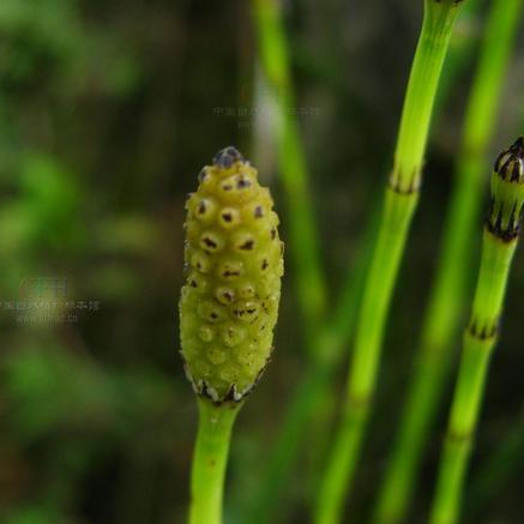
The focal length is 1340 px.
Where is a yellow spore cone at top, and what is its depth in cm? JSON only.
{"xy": [230, 278], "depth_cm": 8.2}
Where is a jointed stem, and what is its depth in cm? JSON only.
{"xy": [387, 252], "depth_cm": 9.6}
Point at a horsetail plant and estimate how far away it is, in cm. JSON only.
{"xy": [284, 107], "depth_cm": 14.9}
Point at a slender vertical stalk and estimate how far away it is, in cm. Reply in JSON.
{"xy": [461, 226], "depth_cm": 12.6}
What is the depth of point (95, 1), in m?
0.211
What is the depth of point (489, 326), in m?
0.095
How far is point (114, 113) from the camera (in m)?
0.203
